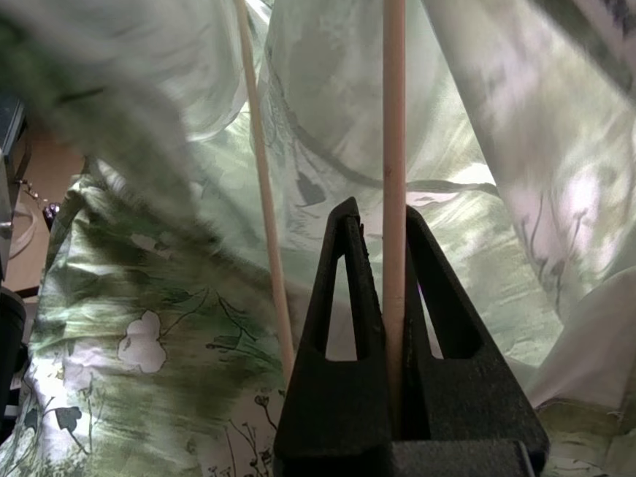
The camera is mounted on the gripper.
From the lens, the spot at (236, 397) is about 0.306 m away.
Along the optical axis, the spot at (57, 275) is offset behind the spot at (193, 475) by 0.116 m.
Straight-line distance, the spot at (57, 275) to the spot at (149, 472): 0.197 m.
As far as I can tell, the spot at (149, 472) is 0.292 m from the camera.
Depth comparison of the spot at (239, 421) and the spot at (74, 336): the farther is the spot at (74, 336).
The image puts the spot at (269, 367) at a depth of 0.309 m.
